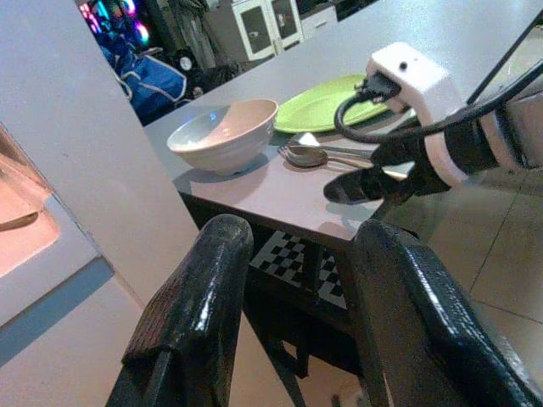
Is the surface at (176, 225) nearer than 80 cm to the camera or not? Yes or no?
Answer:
Yes.
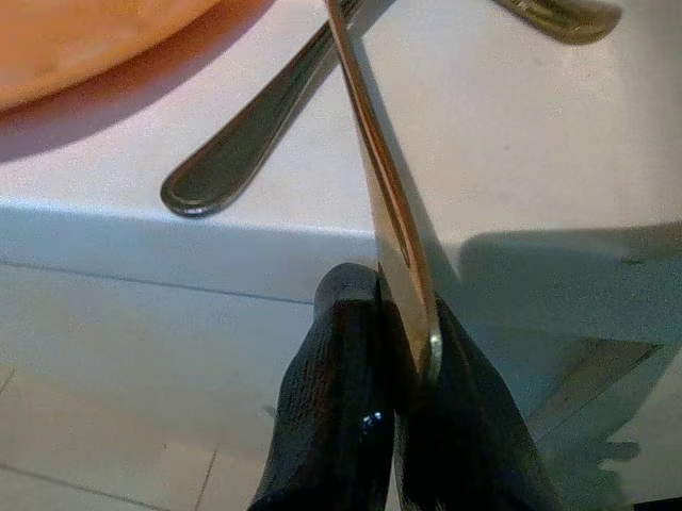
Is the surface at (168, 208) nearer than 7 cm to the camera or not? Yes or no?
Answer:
No.
